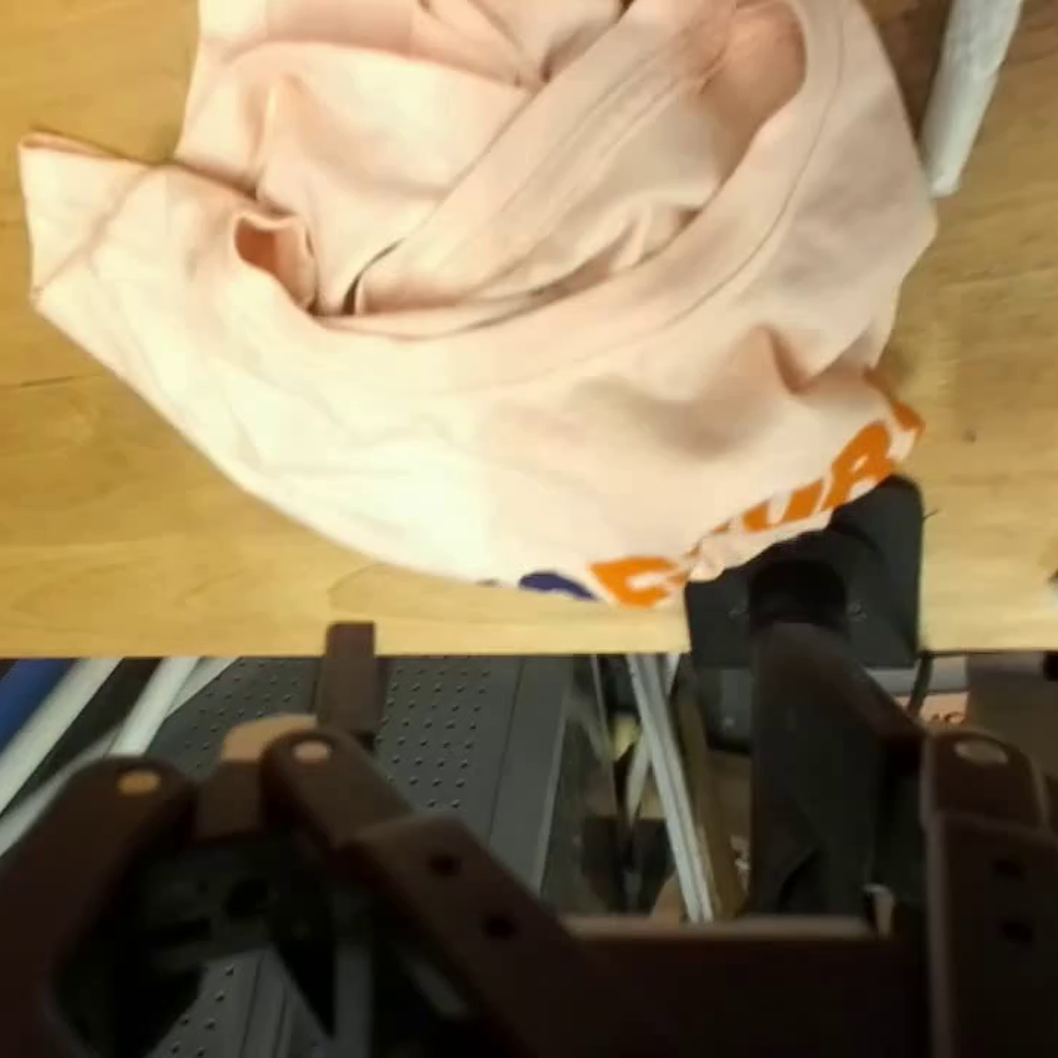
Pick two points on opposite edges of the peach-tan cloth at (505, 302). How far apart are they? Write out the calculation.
Actual size ≈ 26.1 cm
Edges: (36, 302), (894, 302)
Apparent size = 894 - 36 = 858 px
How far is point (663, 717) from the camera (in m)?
1.62
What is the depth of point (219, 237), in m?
0.30
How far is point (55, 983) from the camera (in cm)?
8.6
